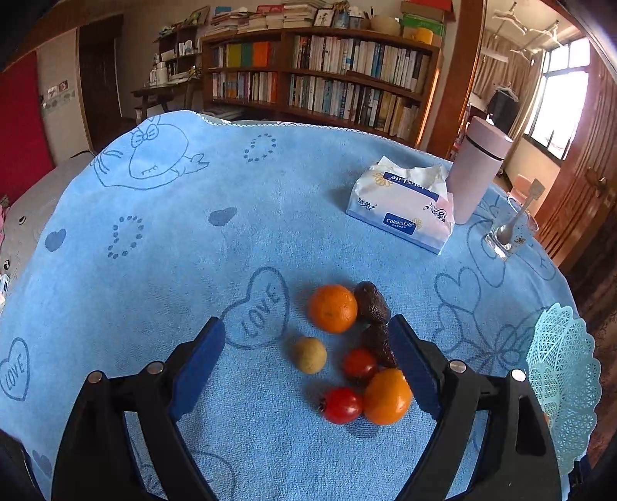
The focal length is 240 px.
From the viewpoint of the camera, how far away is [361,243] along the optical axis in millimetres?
252

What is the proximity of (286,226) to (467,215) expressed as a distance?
27.0 centimetres

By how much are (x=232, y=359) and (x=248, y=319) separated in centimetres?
3.7

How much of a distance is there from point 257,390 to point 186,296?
0.10m

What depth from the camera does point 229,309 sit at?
19.1 cm

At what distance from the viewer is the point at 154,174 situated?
27.9 cm

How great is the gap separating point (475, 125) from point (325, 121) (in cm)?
109.2

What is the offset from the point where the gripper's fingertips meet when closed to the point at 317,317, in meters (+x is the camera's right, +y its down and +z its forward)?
(0.009, 0.014, 0.048)

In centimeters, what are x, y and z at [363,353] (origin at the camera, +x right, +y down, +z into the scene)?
(4.2, 7.4, 16.1)

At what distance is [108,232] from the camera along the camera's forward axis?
0.21 m

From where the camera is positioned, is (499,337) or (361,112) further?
(361,112)

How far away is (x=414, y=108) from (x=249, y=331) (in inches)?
44.25

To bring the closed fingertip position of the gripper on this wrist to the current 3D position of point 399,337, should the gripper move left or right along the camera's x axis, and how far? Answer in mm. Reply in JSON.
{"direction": "right", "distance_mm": 43}

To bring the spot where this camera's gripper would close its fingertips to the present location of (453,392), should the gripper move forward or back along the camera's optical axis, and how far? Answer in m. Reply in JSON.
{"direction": "back", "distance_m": 0.075}

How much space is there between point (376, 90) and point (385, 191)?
101.6cm

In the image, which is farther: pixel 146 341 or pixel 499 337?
pixel 499 337

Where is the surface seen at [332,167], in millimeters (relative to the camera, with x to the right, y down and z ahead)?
(40, -130, 341)

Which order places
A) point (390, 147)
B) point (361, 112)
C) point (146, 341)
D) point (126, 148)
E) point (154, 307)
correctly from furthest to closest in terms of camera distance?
point (361, 112)
point (390, 147)
point (126, 148)
point (154, 307)
point (146, 341)

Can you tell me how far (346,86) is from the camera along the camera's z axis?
98.2 centimetres

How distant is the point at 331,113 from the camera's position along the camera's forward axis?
1132mm

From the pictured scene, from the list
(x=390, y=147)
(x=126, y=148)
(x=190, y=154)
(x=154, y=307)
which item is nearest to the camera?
(x=154, y=307)

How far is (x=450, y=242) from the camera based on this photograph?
0.882ft

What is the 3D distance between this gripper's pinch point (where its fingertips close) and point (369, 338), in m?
0.07

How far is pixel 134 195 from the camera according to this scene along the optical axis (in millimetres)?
246

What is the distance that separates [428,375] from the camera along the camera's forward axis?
69mm

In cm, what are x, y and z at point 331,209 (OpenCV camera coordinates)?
(3.1, -5.5, 28.5)

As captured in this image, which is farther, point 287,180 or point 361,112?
point 361,112
